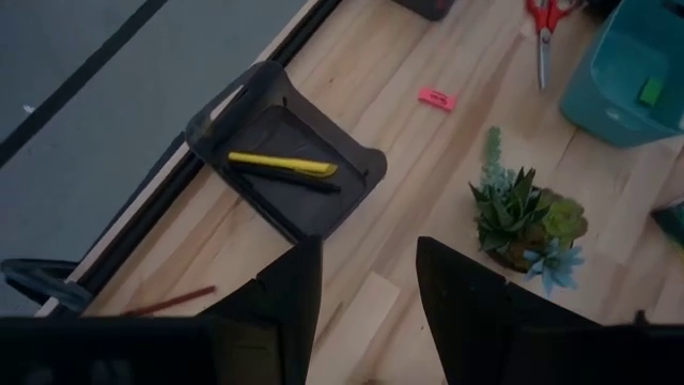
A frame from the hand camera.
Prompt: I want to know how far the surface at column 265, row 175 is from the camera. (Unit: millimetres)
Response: ~440 millimetres

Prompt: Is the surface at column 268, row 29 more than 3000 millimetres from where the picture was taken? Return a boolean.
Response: False

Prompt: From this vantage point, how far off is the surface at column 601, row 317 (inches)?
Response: ~16.6 inches

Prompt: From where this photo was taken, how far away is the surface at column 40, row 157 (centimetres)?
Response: ~128.3 centimetres

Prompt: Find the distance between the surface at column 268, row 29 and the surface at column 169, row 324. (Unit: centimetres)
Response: ~162.4 centimetres

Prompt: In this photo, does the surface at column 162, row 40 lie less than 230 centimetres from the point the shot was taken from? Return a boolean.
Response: True

